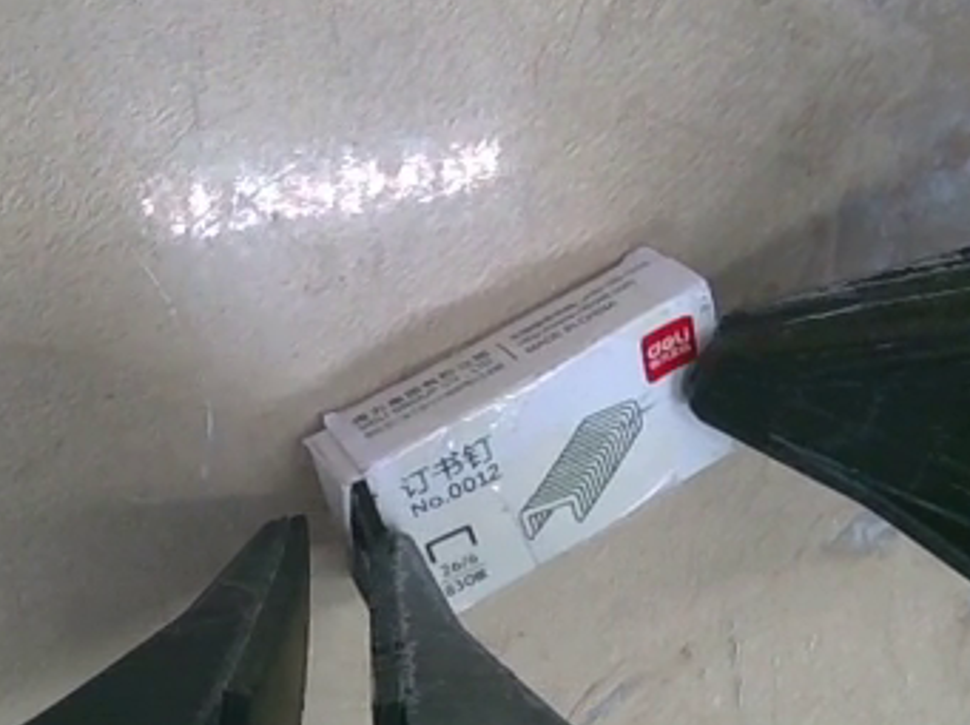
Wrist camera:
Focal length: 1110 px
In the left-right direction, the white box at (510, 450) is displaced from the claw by 0.023m to the right.
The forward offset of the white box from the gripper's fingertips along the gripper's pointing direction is 0.010m.
